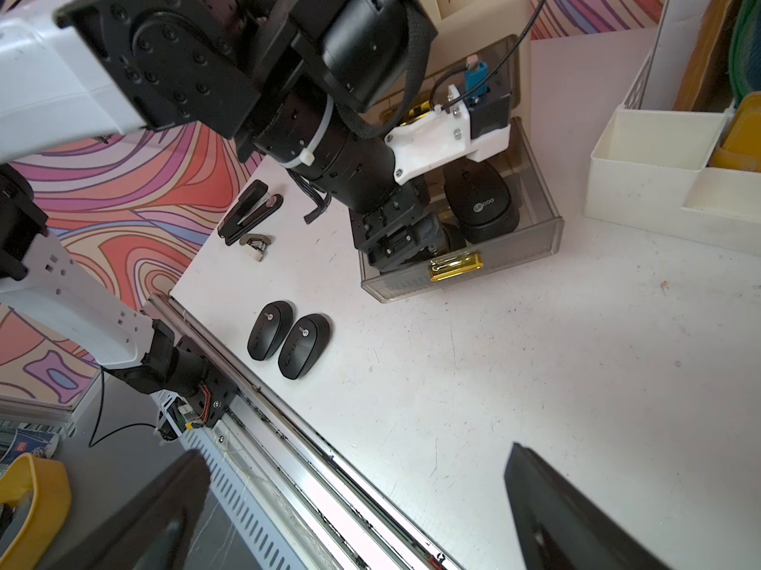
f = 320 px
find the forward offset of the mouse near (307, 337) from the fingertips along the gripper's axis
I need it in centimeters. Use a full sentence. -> The remaining forward travel before the fingers are even with the mouse near (307, 337) is 32.0 centimeters.
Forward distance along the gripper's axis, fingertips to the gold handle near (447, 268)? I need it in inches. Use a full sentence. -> To be level with the gold handle near (447, 268), the gripper must still advance 10.2 inches.
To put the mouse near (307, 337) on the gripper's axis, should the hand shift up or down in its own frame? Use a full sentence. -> For pointing at the mouse near (307, 337), the required vertical shift in the tool frame is down.
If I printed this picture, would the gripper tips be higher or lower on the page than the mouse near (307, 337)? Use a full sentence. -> The gripper tips are lower in the picture.
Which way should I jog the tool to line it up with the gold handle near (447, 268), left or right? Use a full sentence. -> To reach the gold handle near (447, 268), the hand has to go right.
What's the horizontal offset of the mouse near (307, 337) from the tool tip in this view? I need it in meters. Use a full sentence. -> The left/right displacement of the mouse near (307, 337) relative to the tool tip is 0.081 meters to the left.
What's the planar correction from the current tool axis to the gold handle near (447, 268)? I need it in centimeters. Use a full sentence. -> To line the gripper up with the gold handle near (447, 268) in its own frame, it should move 9.2 centimeters to the right and 5.4 centimeters down.
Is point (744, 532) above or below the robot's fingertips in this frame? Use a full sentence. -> Point (744, 532) appears below the robot's fingertips in the frame.
